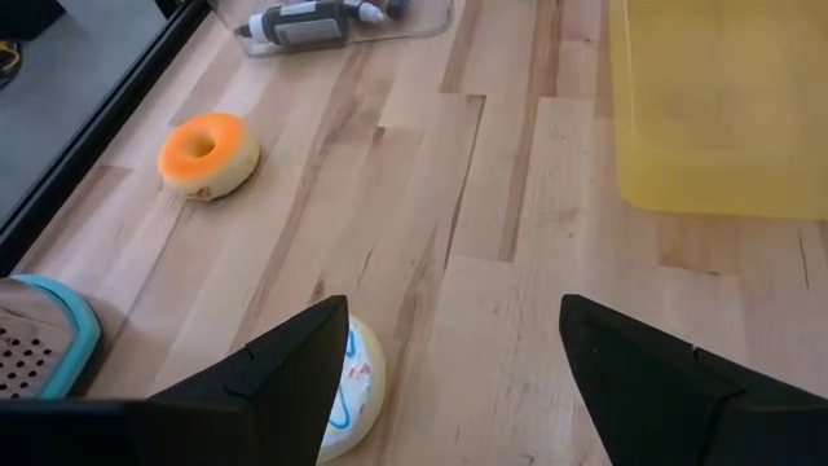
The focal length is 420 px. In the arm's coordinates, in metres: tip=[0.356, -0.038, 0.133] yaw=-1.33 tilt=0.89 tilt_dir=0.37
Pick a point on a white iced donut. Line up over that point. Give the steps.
White iced donut: at (357, 403)
Spot straight below the gripper: (478, 403)
Gap right in the image ≈ -0.063 m
Gap up in the image ≈ -0.003 m
Image right, in the arm's axes = (cos(yaw), sin(yaw)) = (cos(-1.33), sin(-1.33)) = (0.238, -0.971)
Image up, in the arm's axes = (-sin(yaw), cos(yaw)) = (0.971, 0.238)
Move = gap right × image right + gap up × image up = -0.063 × (0.238, -0.971) + (-0.003) × (0.971, 0.238) = (-0.018, 0.060) m
New position = tip + move = (0.356, -0.038) + (-0.018, 0.060) = (0.338, 0.022) m
Length of the move = √((-0.018)² + 0.060²) = 0.063 m
Lined up to begin with (within 0.02 m)? 0.063 ≥ 0.02, so no
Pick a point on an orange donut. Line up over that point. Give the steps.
Orange donut: at (208, 159)
Spot straight below the gripper: (478, 403)
Gap right in the image ≈ -0.200 m
Gap up in the image ≈ 0.183 m
Image right, in the arm's axes = (cos(yaw), sin(yaw)) = (cos(-1.33), sin(-1.33)) = (0.238, -0.971)
Image up, in the arm's axes = (-sin(yaw), cos(yaw)) = (0.971, 0.238)
Move = gap right × image right + gap up × image up = -0.200 × (0.238, -0.971) + 0.183 × (0.971, 0.238) = (0.130, 0.238) m
New position = tip + move = (0.356, -0.038) + (0.130, 0.238) = (0.486, 0.200) m
Length of the move = √(0.130² + 0.238²) = 0.271 m
Lined up to begin with (within 0.02 m)? 0.271 ≥ 0.02, so no
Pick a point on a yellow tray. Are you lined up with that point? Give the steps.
Yellow tray: at (719, 60)
Spot straight below the gripper: (478, 403)
Gap right in the image ≈ 0.212 m
Gap up in the image ≈ 0.254 m
Image right, in the arm's axes = (cos(yaw), sin(yaw)) = (cos(-1.33), sin(-1.33)) = (0.238, -0.971)
Image up, in the arm's axes = (-sin(yaw), cos(yaw)) = (0.971, 0.238)
Move = gap right × image right + gap up × image up = 0.212 × (0.238, -0.971) + 0.254 × (0.971, 0.238) = (0.297, -0.145) m
New position = tip + move = (0.356, -0.038) + (0.297, -0.145) = (0.653, -0.183) m
Length of the move = √(0.297² + (-0.145)²) = 0.331 m
Lined up (within 0.02 m)? 0.331 ≥ 0.02, so no
